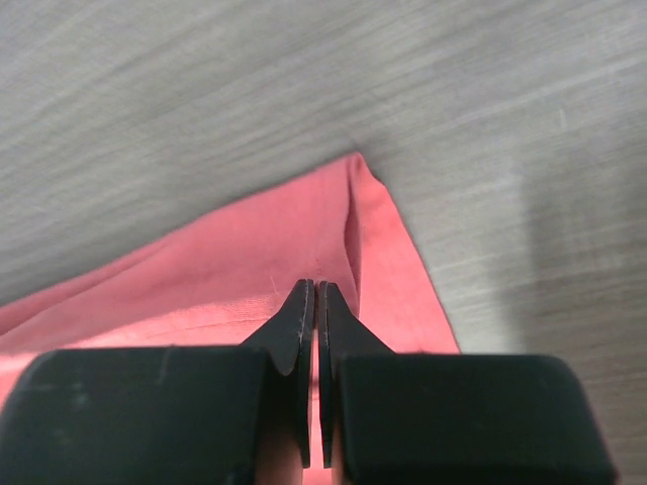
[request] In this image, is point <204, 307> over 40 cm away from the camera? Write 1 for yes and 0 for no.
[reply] 0
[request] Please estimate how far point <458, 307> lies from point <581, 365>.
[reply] 7.2 cm
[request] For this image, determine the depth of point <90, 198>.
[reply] 25.8 cm
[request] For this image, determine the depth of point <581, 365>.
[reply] 21.2 cm
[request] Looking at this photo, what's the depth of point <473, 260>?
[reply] 21.0 cm
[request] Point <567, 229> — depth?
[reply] 19.4 cm
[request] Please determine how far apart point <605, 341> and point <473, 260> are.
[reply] 8.0 cm
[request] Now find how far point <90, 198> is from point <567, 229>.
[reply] 28.3 cm
